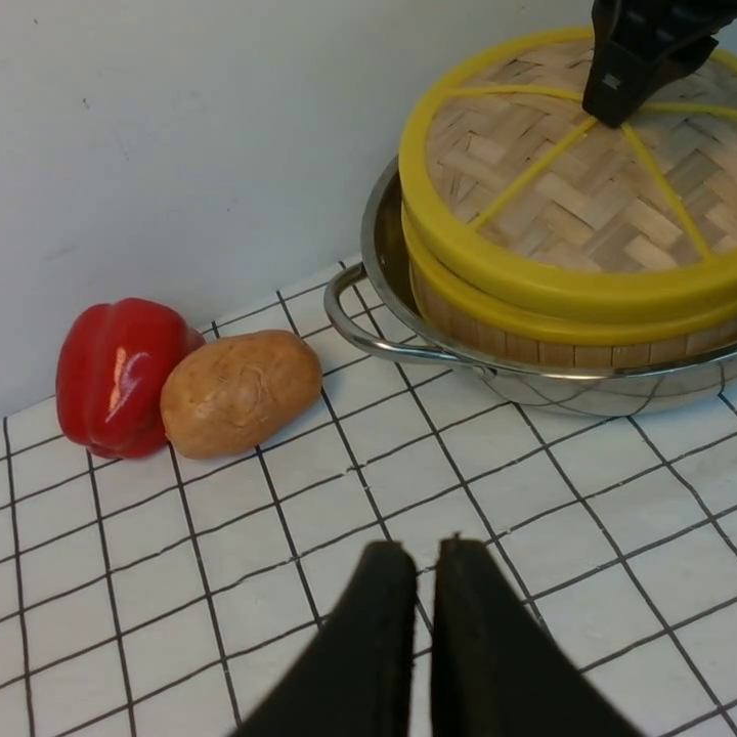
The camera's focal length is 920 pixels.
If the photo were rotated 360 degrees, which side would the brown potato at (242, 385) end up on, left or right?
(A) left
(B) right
(A) left
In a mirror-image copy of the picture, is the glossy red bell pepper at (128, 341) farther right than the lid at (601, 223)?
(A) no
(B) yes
(B) yes
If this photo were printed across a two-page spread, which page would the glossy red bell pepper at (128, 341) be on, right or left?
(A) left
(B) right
(A) left
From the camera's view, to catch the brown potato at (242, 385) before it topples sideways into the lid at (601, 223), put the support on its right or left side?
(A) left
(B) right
(B) right
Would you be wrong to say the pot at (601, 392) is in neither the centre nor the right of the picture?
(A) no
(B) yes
(B) yes
